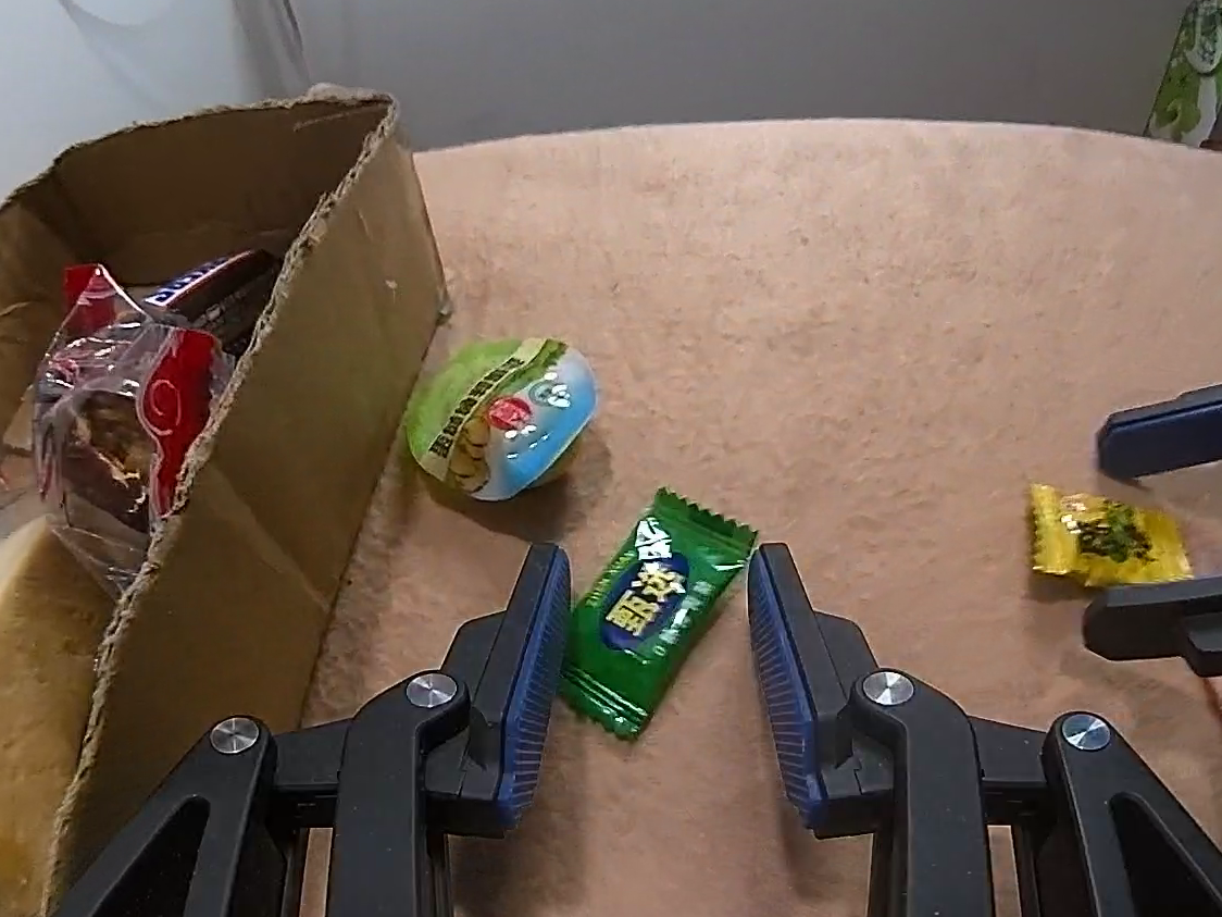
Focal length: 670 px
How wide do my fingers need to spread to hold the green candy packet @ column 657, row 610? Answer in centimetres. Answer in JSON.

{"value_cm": 2.3}

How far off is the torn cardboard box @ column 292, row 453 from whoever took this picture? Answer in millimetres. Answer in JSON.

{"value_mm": 104}

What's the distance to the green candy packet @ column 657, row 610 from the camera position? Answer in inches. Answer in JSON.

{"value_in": 4.8}

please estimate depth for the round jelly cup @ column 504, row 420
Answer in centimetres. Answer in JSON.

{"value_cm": 13.4}

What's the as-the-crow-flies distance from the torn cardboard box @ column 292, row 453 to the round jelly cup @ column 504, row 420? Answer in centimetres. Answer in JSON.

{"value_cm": 4.4}

